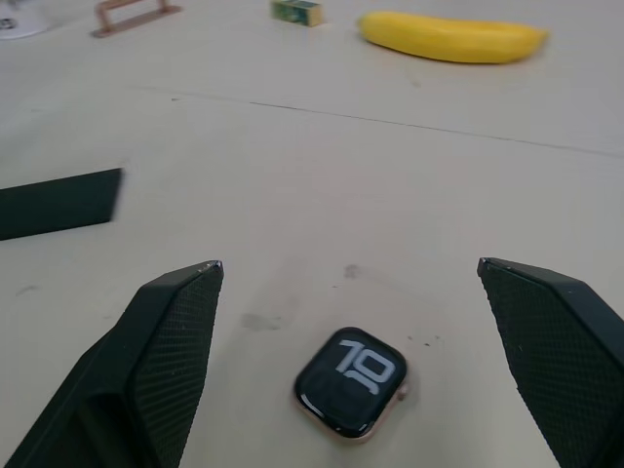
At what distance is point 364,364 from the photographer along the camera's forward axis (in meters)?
0.147

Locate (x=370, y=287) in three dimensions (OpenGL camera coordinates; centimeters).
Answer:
(2.8, -2.7, -18.4)

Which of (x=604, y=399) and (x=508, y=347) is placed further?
(x=508, y=347)

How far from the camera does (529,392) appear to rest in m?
0.081

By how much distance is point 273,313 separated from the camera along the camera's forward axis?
6.98 inches

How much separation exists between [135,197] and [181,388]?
0.201 m

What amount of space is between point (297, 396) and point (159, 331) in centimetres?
9.0

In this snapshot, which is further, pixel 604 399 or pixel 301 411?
pixel 301 411

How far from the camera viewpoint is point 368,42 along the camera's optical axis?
0.425m

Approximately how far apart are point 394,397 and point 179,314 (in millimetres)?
96

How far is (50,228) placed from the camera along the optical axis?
0.742 feet

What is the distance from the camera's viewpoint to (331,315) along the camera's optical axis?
17.5 centimetres

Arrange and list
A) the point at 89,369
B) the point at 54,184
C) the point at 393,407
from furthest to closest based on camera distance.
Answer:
the point at 54,184 > the point at 393,407 > the point at 89,369

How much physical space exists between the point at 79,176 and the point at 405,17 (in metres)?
0.333

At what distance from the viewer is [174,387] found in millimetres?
70

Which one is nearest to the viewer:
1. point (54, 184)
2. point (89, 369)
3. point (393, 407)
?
point (89, 369)

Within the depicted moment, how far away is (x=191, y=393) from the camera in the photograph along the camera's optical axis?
0.078 metres

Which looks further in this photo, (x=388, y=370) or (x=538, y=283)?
(x=388, y=370)

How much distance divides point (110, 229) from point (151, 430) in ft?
0.628

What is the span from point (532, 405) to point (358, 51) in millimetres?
402

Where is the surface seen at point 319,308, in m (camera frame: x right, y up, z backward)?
(0.003, -0.036, -0.178)

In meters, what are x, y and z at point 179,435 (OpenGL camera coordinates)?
(-0.025, -0.038, -0.071)

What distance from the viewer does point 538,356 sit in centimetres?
7.7
